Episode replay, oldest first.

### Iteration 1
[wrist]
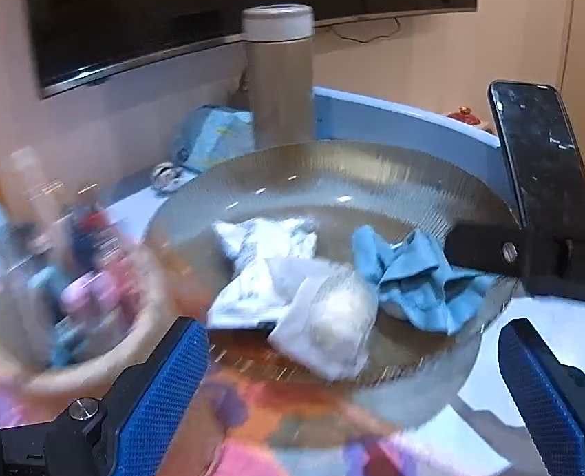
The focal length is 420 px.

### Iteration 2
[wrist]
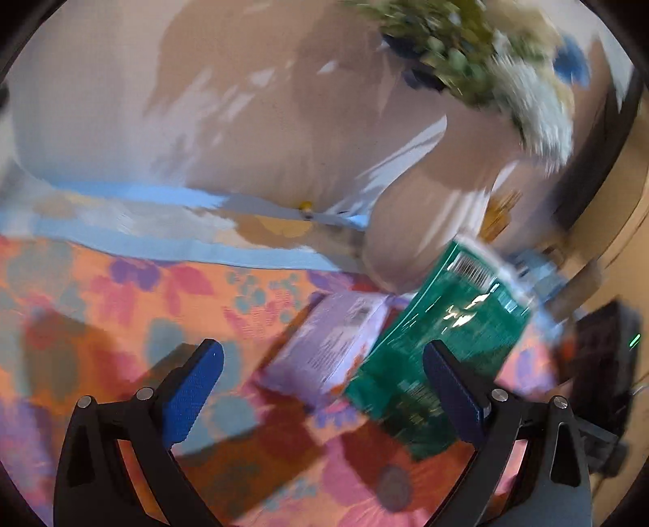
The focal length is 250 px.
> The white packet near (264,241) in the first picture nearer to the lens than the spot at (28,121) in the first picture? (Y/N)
Y
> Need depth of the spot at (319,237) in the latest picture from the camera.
23.1 cm
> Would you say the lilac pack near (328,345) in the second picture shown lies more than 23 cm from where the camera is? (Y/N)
N
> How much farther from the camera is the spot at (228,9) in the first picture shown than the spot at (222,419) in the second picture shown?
32.9 cm
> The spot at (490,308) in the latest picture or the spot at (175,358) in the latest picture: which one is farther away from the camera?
the spot at (490,308) in the latest picture
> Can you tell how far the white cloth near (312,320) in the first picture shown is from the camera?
22.3 cm
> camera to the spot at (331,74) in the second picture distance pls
16.1 cm
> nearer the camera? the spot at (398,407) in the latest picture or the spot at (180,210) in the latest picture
the spot at (398,407) in the latest picture
